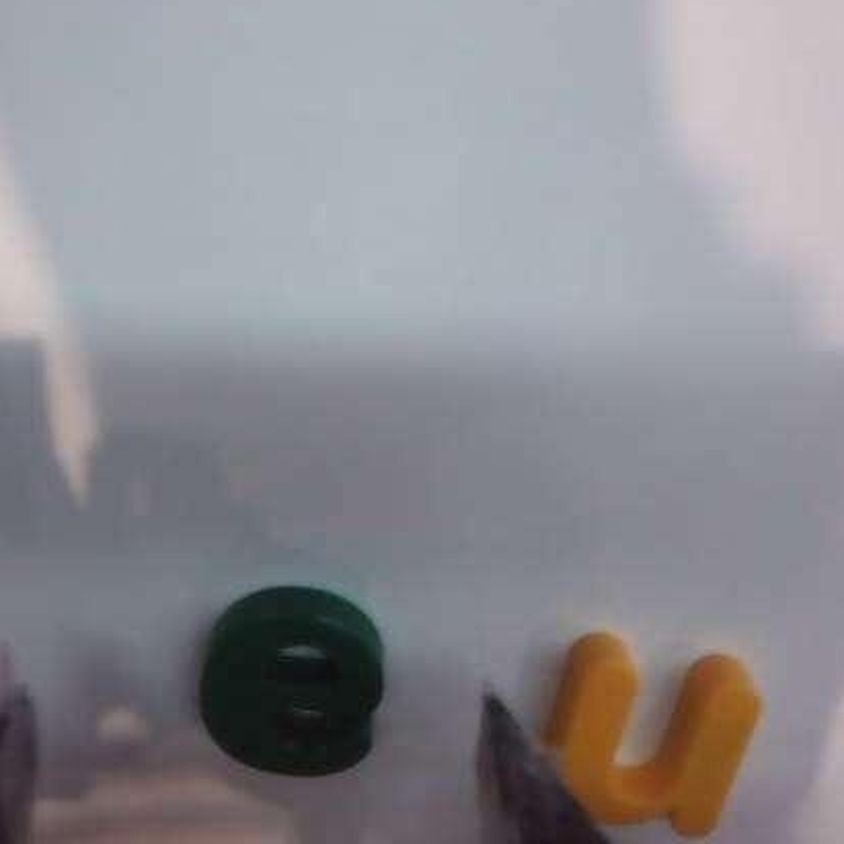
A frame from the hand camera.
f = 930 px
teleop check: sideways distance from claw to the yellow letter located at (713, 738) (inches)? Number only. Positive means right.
2.1
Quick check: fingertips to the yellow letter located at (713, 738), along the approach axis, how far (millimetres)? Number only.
12
